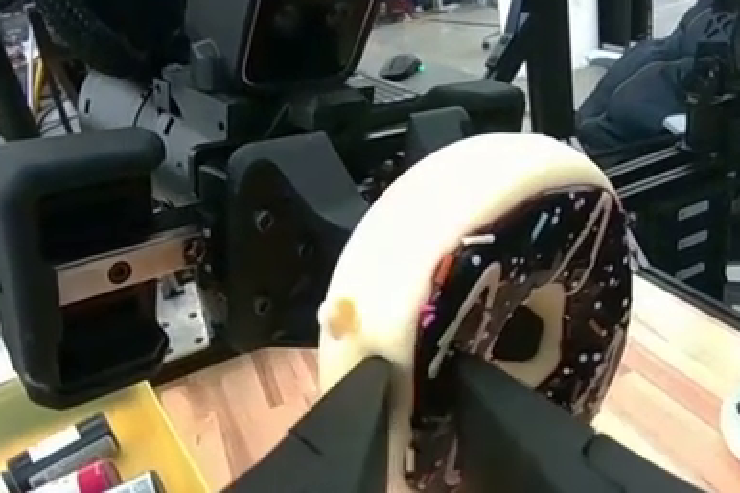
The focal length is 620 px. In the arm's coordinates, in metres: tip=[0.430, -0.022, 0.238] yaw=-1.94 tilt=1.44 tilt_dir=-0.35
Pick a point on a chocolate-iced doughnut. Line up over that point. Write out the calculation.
Chocolate-iced doughnut: pixel (487, 240)
Spot straight below the gripper: (425, 376)
Offset right in the image ≈ 0.014 m
Offset up in the image ≈ 0.002 m
Image right, in the arm's axes = (cos(yaw), sin(yaw)) = (cos(-1.94), sin(-1.94)) = (-0.361, -0.933)
Image up, in the arm's axes = (-sin(yaw), cos(yaw)) = (0.933, -0.361)
Move = offset right × image right + offset up × image up = 0.014 × (-0.361, -0.933) + 0.002 × (0.933, -0.361) = (-0.003, -0.014) m
Goal = tip + move = (0.430, -0.022) + (-0.003, -0.014) = (0.427, -0.036) m
Distance to move = √((-0.003)² + (-0.014)²) = 0.014 m
Lined up before the move (within 0.02 m)? 0.014 < 0.02, so yes
